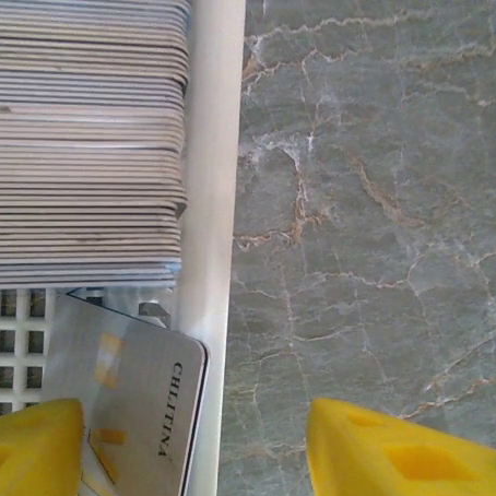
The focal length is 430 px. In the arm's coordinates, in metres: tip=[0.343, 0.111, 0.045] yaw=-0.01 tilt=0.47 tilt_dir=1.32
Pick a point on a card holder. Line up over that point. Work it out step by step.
Card holder: pixel (213, 164)
Going straight down, the gripper lands at: (197, 419)
Gap right in the picture ~ 0.001 m
Gap up in the picture ~ 0.053 m
Picture right, in the arm's axes = (cos(yaw), sin(yaw)) = (cos(-0.01), sin(-0.01)) = (1.000, -0.010)
Picture up, in the arm's axes = (-sin(yaw), cos(yaw)) = (0.010, 1.000)
Move = gap right * picture right + gap up * picture up = 0.001 * (1.000, -0.010) + 0.053 * (0.010, 1.000) = (0.002, 0.053) m
New position = tip + move = (0.343, 0.111) + (0.002, 0.053) = (0.345, 0.164) m
Distance to move = sqrt(0.002**2 + 0.053**2) = 0.053 m
Lined up before moving (within 0.02 m)? 0.053 >= 0.02, so no
